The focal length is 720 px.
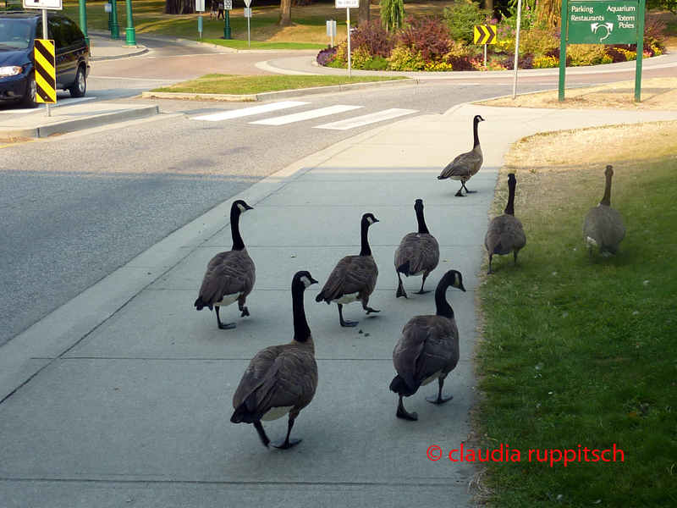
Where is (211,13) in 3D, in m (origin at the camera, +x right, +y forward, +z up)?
(-12.20, 69.44, 23.22)

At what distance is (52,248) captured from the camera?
8289mm

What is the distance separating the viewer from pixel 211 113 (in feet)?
63.8

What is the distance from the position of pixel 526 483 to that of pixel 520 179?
318 inches

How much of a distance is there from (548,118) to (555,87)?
8.37m

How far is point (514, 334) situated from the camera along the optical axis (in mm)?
5430

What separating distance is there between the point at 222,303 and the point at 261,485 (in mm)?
2136

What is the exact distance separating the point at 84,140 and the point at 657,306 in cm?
1269

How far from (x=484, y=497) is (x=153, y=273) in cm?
478

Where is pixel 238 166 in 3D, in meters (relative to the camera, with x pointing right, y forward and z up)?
(-1.79, 12.86, 1.56)

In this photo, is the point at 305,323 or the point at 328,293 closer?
the point at 305,323

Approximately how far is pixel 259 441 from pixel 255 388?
0.56 m

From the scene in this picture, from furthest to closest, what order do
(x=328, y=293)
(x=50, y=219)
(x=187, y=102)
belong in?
(x=187, y=102), (x=50, y=219), (x=328, y=293)

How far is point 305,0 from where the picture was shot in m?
73.1

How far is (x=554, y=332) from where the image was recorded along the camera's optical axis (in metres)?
5.44

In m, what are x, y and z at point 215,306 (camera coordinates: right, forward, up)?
(-1.02, 5.97, -0.44)

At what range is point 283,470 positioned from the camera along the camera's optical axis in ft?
12.9

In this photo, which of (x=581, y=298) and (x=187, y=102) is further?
(x=187, y=102)

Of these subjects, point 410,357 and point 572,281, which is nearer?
point 410,357

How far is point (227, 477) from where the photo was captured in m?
3.87

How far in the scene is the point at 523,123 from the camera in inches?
684

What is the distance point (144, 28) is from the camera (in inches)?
2430

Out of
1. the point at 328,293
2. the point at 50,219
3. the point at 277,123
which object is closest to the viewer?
the point at 328,293
